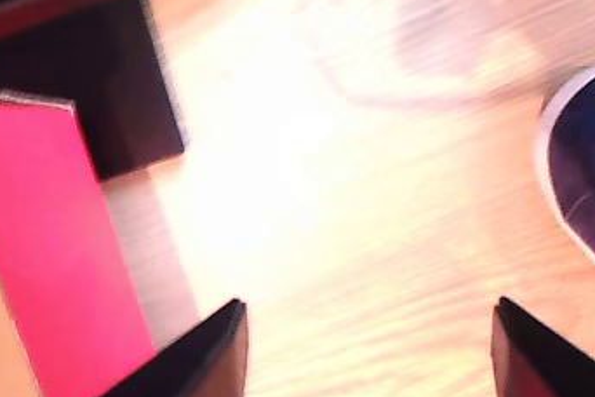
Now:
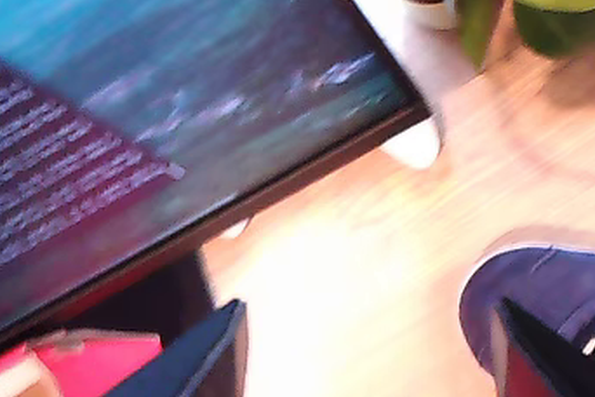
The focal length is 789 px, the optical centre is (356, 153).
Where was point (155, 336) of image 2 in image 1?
[70, 105]
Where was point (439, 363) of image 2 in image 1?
[486, 199]
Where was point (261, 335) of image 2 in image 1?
[229, 124]
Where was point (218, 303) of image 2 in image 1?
[167, 69]
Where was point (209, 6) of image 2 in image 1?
out of view
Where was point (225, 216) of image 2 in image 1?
out of view
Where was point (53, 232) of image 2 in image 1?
out of view
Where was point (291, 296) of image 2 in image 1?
[279, 76]
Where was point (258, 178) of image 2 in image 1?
out of view
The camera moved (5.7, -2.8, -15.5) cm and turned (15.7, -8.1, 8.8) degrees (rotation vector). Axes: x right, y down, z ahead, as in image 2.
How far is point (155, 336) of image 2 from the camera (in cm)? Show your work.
Match in image 1: (70, 105)
Lens distortion: small
Without the rotation = (70, 105) rotated by (-15.7, 8.1, -8.8) degrees = (198, 357)
Parallax in x = 198 - 155 = 43 px
Pixels from centre = 198 - 356 = -158 px
Depth = (focal length × move right - pixels from centre × move ahead) / parallax = (789 × 5.7 - (-158) × (-15.5)) / 43 = (4497.3 - 2449) / 43 = 2048.3 / 43 = 47.6 cm
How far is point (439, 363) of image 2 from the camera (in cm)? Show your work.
Match in image 1: (486, 199)
Lens distortion: small
Without the rotation = (486, 199) rotated by (-15.7, 8.1, -8.8) degrees = (638, 398)
Parallax in x = 638 - 439 = 199 px
Pixels from centre = 638 - 356 = 282 px
Depth = (focal length × move right - pixels from centre × move ahead) / parallax = (789 × 5.7 - 282 × (-15.5)) / 199 = (4497.3 - (-4371)) / 199 = 8868.3 / 199 = 44.6 cm
